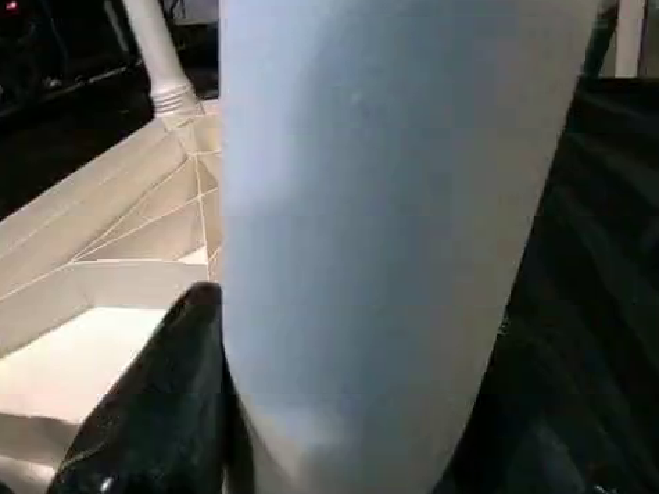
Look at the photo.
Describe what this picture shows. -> A big, smooth, pale tapered piece fills the middle between dark gripper fingers, with a ribbed white plastic structure behind it on the left.
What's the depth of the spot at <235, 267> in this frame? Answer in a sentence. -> The scene depth at the spot at <235, 267> is 2.5 in.
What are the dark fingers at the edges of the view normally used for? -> Gripping and holding things
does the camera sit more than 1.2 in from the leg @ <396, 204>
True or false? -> true
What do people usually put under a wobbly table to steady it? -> A folded piece of paper or card
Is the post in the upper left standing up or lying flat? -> Standing up
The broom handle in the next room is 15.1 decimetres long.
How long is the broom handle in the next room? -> The broom handle is 15.1 decimetres long.
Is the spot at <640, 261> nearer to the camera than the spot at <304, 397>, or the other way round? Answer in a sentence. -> Of the two, the spot at <304, 397> and the spot at <640, 261>, the one nearest the camera is the spot at <304, 397>.
